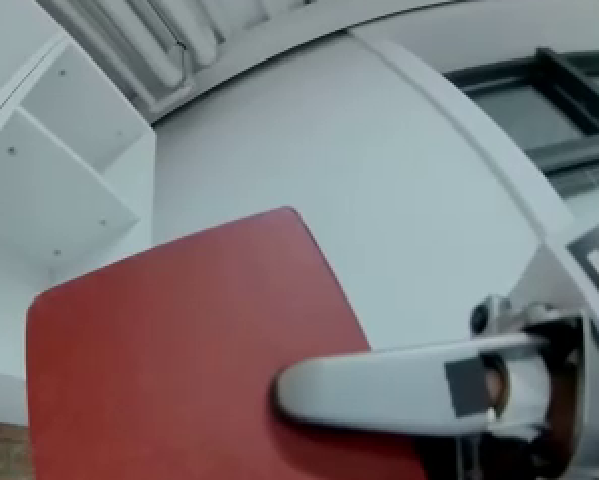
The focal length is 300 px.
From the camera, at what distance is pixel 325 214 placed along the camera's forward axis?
834mm

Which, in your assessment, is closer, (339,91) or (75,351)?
(75,351)

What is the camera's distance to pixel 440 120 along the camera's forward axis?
94.4cm

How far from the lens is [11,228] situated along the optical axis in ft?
1.277

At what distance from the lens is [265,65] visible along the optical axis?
149.8cm

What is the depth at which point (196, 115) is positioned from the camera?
4.615 feet

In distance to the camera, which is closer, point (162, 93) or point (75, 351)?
point (75, 351)

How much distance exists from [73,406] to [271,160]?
993mm

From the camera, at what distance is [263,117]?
1204mm

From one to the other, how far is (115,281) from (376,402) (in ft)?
0.446

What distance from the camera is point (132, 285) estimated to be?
0.139m

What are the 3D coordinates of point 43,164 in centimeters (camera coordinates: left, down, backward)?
(34.7, -13.5, -34.9)

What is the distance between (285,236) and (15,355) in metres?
0.245

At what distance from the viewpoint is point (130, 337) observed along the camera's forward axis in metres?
0.121

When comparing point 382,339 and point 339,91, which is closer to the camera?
point 382,339

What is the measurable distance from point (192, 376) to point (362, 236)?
685 millimetres

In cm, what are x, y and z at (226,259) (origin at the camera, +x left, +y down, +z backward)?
(3.5, 0.9, -14.9)
